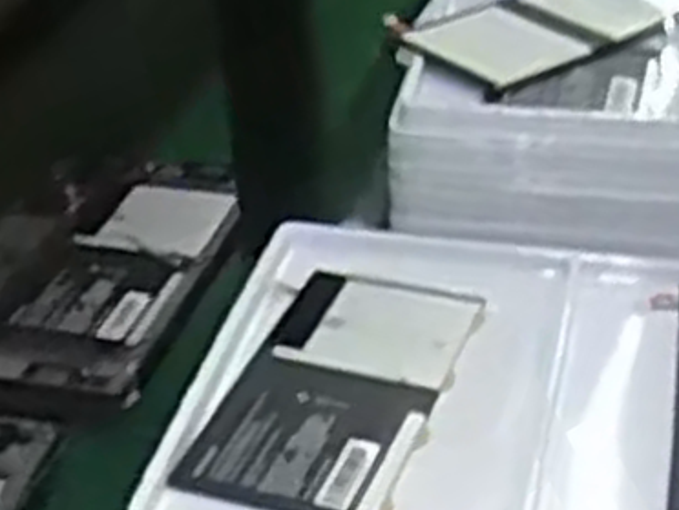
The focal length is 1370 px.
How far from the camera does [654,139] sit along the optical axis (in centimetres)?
72.0

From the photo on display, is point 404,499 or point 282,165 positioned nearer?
point 404,499

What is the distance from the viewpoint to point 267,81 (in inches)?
29.34

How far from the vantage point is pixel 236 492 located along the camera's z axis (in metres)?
0.57

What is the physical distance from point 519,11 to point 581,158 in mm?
126

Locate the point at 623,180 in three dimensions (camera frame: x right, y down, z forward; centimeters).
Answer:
(15.1, -4.0, 72.6)

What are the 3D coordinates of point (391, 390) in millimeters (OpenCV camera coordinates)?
(24, 62, 620)

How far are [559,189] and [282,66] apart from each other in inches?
6.39

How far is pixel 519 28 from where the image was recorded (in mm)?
792

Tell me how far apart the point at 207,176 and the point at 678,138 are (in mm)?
319

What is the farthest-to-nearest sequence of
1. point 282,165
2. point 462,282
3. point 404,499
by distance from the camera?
1. point 282,165
2. point 462,282
3. point 404,499

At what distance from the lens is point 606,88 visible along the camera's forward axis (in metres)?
0.74

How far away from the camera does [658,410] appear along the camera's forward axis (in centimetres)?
60.2

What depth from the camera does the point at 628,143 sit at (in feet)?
2.36

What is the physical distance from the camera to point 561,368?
2.049ft

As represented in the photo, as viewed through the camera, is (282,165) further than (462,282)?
Yes

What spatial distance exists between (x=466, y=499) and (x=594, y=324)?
14.0 centimetres

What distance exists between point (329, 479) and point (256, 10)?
0.28 metres

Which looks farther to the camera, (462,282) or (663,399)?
(462,282)

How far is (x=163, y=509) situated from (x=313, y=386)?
0.10 m

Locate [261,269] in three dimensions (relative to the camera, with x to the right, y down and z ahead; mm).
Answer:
(-39, 8, 694)

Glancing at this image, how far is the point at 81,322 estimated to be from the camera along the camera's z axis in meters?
0.77

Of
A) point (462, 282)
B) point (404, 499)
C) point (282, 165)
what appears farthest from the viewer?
point (282, 165)
